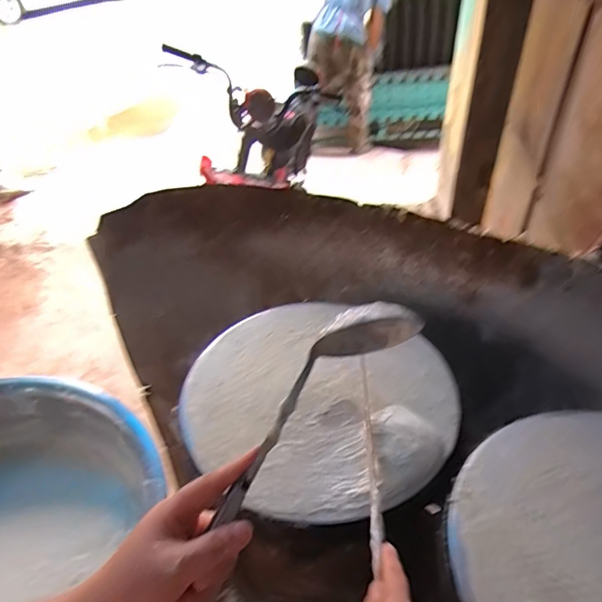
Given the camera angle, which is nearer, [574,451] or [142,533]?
[142,533]

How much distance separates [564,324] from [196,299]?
738 millimetres

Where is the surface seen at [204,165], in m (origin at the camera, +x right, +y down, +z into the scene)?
(-0.301, -0.424, 1.466)

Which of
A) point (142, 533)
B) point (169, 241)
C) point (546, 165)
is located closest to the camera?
point (142, 533)

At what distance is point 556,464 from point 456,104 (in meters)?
1.968

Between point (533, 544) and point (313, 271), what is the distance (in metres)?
0.625

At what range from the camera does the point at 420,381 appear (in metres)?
0.664

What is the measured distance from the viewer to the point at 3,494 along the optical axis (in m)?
0.804

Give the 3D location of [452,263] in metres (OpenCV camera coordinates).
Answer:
(0.259, -0.064, 0.804)

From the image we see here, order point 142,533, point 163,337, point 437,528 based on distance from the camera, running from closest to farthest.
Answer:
point 142,533 < point 437,528 < point 163,337

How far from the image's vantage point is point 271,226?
930 mm

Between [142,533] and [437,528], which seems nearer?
[142,533]

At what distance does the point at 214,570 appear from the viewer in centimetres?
31.8

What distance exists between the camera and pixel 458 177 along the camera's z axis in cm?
226.2

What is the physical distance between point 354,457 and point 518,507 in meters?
0.186

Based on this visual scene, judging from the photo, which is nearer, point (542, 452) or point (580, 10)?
point (542, 452)

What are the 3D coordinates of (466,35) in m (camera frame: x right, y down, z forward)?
(0.692, -1.108, 1.956)

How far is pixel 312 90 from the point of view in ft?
5.208

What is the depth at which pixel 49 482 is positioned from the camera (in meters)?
0.826

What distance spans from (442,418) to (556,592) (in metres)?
0.213

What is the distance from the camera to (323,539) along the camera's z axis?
21.29 inches

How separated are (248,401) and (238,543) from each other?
0.334m

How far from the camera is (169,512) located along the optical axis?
1.064 feet
